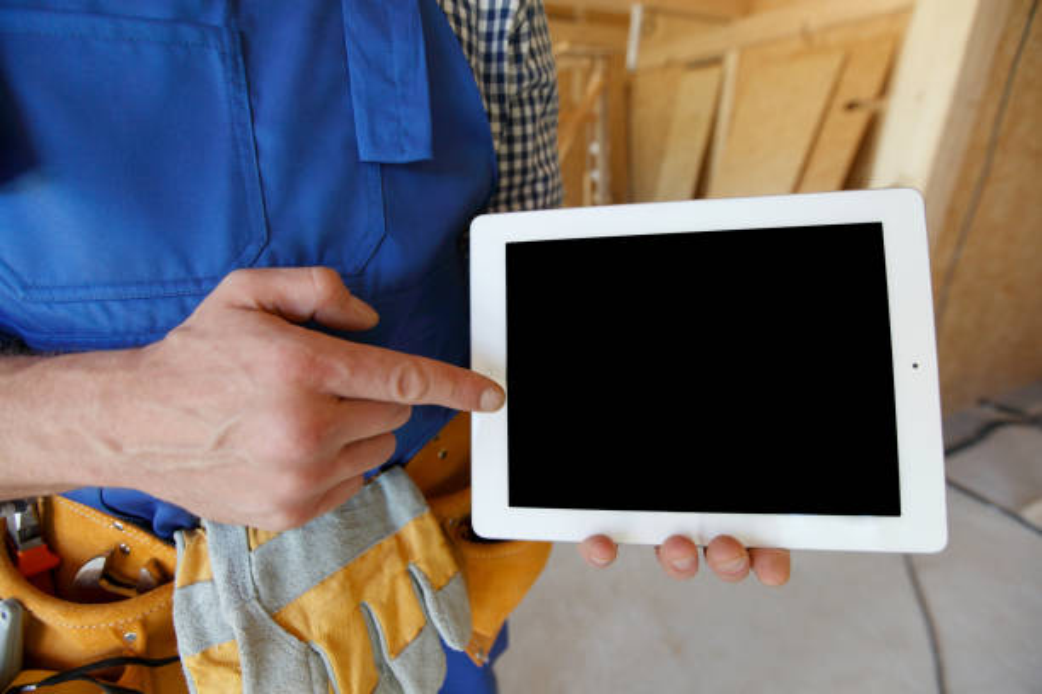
Work out whether point (293, 60) or the tablet white bezel near (743, 526) is the more distant one. tablet white bezel near (743, 526)
How much distance separates the camera from the white tablet near (712, 375) in mm? 324
the depth at point (499, 473) in mm? 341
